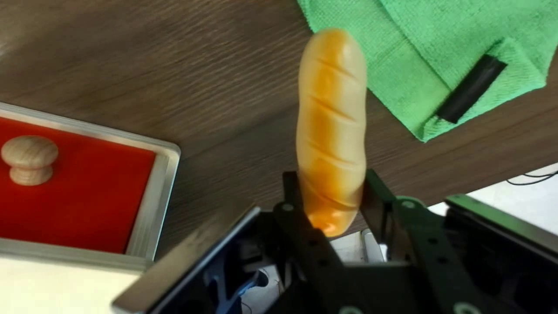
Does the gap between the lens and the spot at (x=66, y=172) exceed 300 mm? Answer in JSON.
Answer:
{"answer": false}
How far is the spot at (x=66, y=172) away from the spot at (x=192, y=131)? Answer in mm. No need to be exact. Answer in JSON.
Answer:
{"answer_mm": 82}
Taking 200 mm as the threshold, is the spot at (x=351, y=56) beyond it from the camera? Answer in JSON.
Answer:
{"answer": false}
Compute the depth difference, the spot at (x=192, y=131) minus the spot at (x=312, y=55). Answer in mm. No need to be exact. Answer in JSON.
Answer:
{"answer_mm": 94}
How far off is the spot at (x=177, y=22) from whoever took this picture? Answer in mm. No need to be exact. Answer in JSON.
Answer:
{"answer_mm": 188}
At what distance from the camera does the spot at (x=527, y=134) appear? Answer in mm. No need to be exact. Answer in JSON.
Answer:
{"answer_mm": 260}
